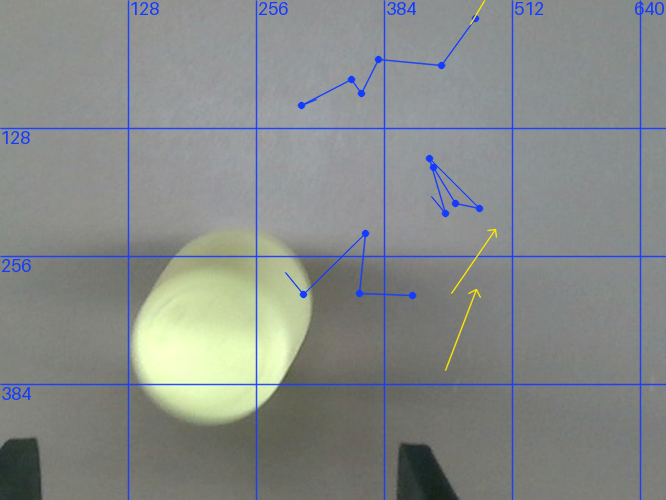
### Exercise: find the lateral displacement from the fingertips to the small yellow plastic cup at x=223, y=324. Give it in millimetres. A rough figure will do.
left: 3 millimetres

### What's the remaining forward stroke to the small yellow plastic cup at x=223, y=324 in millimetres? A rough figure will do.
56 millimetres

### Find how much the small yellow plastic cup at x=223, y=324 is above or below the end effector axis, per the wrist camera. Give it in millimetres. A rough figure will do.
up: 22 millimetres

